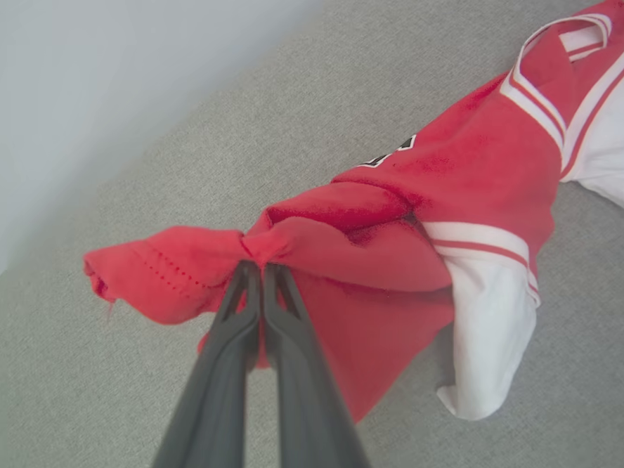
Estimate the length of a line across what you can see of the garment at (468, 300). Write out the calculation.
Real size: about 15.2 cm
Endpoints: (394, 151), (510, 384)
Apparent size = sqrt((510 - 394)^2 + (384 - 151)^2) = 260 px
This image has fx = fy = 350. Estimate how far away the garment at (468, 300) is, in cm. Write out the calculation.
Distance from the camera = focal length * real size / apparent size = 350 * 15.2 / 260 = 20.5 cm
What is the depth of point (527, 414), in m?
0.212
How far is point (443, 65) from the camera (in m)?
0.290
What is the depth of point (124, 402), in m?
0.291
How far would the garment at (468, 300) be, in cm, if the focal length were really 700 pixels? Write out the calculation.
Distance from the camera = focal length * real size / apparent size = 700 * 15.2 / 260 = 40.9 cm
